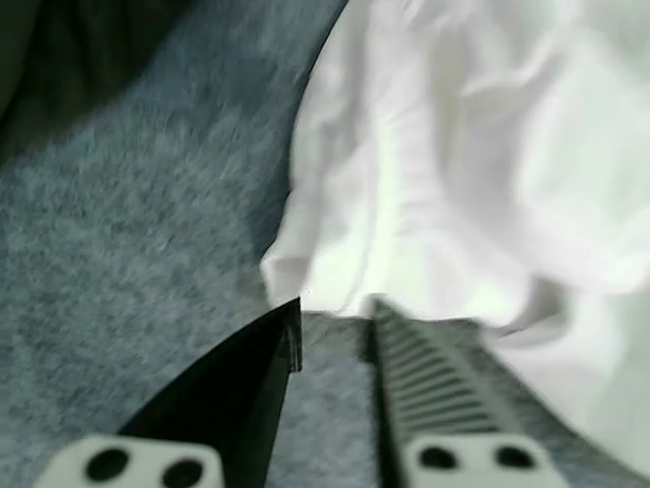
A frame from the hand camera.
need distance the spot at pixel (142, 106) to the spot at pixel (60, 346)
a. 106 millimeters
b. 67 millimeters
a. 106 millimeters
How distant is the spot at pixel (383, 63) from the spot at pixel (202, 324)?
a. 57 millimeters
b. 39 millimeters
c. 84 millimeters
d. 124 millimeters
d. 124 millimeters
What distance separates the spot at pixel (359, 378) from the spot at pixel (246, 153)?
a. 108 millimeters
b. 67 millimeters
a. 108 millimeters
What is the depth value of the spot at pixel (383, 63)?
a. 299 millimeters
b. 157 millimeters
b. 157 millimeters
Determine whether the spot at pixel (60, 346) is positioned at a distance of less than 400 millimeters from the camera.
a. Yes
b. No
a. Yes
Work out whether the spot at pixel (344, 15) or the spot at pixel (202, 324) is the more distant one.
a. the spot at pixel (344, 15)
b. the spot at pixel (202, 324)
b. the spot at pixel (202, 324)
